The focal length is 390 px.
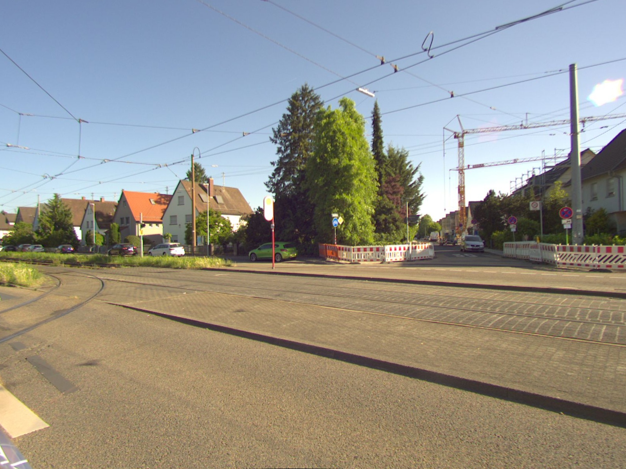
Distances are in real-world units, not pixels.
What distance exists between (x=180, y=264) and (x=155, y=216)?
46776 mm

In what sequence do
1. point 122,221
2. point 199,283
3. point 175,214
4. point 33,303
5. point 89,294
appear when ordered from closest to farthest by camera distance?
point 33,303 → point 89,294 → point 199,283 → point 175,214 → point 122,221

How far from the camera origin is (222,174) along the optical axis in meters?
60.6

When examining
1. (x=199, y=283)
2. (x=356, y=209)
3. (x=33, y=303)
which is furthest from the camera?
(x=356, y=209)

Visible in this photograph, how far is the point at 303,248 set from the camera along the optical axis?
103 ft

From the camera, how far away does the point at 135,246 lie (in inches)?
2006

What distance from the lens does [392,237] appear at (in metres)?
31.2

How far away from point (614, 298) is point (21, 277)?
1836 cm

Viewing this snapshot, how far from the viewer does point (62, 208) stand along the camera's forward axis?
74.3 meters

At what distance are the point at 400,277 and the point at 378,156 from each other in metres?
27.7

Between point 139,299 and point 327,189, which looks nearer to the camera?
point 139,299

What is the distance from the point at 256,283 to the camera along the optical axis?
13115 millimetres

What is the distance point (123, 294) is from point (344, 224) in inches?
769

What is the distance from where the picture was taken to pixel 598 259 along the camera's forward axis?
668 inches

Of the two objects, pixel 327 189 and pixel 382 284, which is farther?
pixel 327 189

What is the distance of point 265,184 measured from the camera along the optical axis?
71.4 meters

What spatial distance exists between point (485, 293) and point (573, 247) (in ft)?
35.6

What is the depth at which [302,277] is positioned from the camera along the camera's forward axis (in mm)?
15288

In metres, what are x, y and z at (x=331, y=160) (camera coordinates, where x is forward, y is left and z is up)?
(27.93, -1.32, 5.11)

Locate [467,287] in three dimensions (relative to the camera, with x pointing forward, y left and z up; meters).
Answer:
(11.44, -4.45, -1.50)

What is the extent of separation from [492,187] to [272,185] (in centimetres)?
3848

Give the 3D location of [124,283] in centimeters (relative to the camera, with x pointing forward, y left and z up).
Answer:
(1423, 701, -179)

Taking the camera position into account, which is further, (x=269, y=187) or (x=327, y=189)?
(x=269, y=187)
